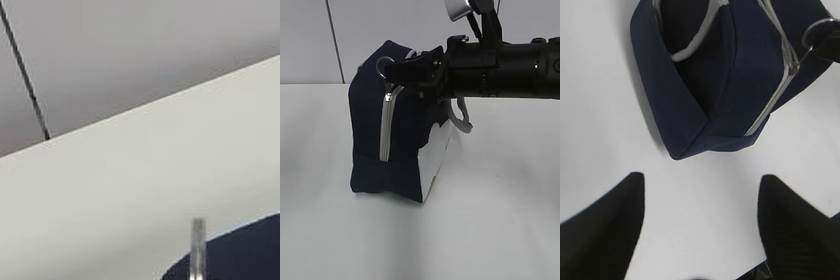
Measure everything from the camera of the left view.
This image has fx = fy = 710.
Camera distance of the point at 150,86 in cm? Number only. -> 85.2
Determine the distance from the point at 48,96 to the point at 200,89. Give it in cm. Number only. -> 17.4
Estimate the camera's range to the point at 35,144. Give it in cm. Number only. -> 84.8
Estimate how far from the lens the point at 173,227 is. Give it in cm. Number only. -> 59.0
